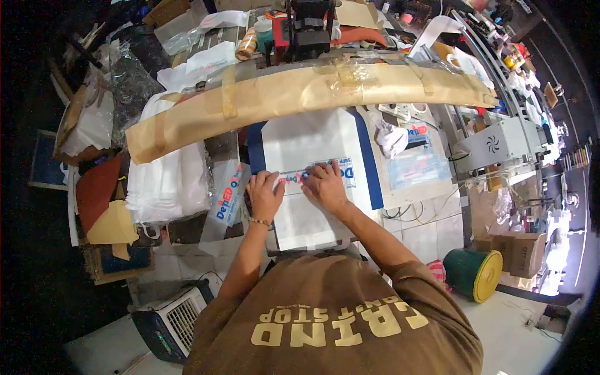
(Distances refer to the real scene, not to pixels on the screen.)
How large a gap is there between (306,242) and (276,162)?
25.2 centimetres

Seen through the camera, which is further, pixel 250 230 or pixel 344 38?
pixel 344 38

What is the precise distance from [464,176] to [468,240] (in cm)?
104.1

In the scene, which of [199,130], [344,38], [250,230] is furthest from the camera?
[344,38]

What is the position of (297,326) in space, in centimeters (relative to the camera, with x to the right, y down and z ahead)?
(-1.8, 18.9, 21.3)

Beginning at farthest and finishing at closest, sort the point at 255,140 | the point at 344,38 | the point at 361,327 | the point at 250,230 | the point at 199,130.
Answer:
the point at 344,38 > the point at 255,140 > the point at 250,230 > the point at 361,327 > the point at 199,130

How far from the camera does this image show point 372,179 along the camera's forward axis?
0.57 meters

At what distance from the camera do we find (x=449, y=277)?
50.73 inches

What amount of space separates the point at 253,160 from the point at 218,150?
227mm

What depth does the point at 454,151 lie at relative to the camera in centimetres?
75.8

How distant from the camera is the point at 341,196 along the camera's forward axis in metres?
0.49

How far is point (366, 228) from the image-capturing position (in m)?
0.45

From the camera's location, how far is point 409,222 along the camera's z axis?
1303 mm

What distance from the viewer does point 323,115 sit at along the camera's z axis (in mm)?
581

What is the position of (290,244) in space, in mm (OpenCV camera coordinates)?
(-60, 164, 546)

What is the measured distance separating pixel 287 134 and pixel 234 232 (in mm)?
398

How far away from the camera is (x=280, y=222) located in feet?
1.80

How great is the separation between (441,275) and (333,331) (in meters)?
1.54

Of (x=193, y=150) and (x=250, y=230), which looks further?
(x=193, y=150)

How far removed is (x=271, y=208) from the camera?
19.11 inches

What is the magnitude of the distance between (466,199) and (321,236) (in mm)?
1642

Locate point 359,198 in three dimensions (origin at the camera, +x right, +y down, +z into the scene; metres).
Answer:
(0.146, 0.032, 0.560)

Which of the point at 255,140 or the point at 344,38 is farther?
the point at 344,38
